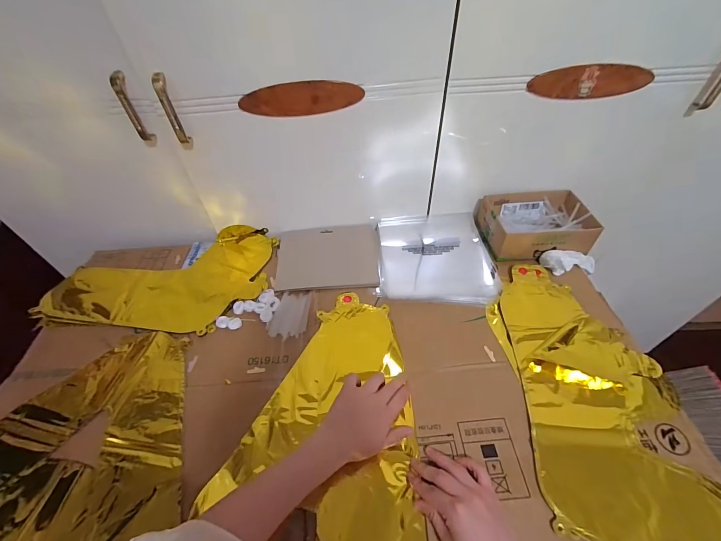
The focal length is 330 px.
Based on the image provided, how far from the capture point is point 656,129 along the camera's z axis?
99.6cm

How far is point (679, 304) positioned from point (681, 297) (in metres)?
0.028

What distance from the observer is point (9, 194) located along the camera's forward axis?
0.753 meters

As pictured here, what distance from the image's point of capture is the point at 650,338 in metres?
1.204

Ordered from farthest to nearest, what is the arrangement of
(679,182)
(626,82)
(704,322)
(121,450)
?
(704,322), (679,182), (626,82), (121,450)

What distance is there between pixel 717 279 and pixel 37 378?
1693 mm

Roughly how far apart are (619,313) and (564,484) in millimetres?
1166

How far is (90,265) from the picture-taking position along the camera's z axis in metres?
0.702

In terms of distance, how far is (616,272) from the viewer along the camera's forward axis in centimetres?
124.1

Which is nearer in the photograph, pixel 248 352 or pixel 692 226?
pixel 248 352

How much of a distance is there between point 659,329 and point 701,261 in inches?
11.25

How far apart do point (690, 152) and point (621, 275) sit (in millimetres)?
455

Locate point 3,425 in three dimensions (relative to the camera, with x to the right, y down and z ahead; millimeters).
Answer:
(-533, 231, 489)

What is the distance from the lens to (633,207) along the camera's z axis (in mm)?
1135

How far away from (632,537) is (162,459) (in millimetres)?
572

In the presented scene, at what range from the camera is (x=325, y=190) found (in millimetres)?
688

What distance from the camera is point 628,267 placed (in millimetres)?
1207

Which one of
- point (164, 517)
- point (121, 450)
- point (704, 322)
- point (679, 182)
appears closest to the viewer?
point (164, 517)

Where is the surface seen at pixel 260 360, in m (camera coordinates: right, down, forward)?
(-0.158, 0.143, 0.520)

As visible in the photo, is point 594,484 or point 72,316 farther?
point 72,316

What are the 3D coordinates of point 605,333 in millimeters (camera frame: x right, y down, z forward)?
(396, 101, 529)

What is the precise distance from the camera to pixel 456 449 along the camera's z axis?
42.9cm

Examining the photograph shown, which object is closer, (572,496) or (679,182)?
(572,496)
